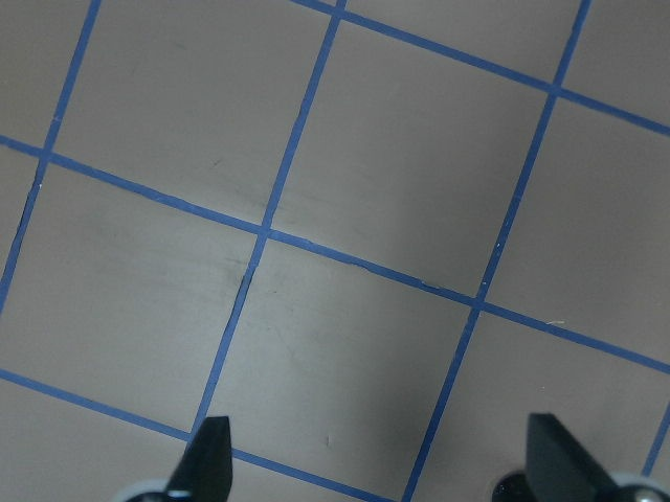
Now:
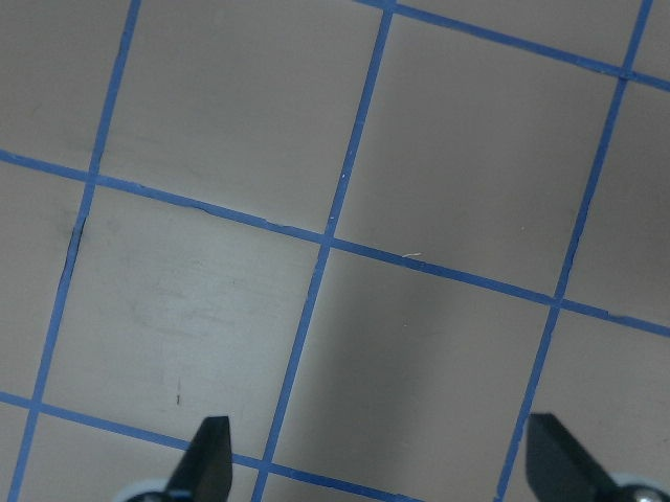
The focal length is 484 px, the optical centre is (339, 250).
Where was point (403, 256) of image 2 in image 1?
[548, 324]
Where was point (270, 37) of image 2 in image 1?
[441, 111]
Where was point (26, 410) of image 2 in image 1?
[184, 443]
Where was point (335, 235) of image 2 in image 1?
[486, 300]
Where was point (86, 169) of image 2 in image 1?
[259, 223]
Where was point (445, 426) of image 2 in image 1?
hidden
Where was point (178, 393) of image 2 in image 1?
[327, 436]
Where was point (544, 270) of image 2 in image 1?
out of view
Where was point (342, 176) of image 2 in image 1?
[497, 245]
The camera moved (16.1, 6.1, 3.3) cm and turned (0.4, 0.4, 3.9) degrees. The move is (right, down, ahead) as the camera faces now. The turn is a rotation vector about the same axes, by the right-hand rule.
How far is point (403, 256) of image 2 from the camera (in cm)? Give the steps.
In image 1: (548, 324)
Lens distortion: small
With the camera's turn undone = (548, 324) rotated by (-0.4, -0.4, -3.9) degrees = (549, 313)
Disparity in x = 549 - 403 = 146 px
Pixels from centre = 549 - 339 = 210 px
Depth = (focal length * move right - pixels from centre * move ahead) / disparity = (484 * 16.1 - 210 * 3.3) / 146 = (7792.4 - 693) / 146 = 7099.4 / 146 = 48.6 cm
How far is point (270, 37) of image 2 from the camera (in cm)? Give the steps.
In image 1: (441, 111)
Lens distortion: small
With the camera's turn undone = (441, 111) rotated by (-0.4, -0.4, -3.9) degrees = (428, 108)
Disparity in x = 428 - 270 = 158 px
Pixels from centre = 428 - 339 = 89 px
Depth = (focal length * move right - pixels from centre * move ahead) / disparity = (484 * 16.1 - 89 * 3.3) / 158 = (7792.4 - 293.7) / 158 = 7498.7 / 158 = 47.5 cm
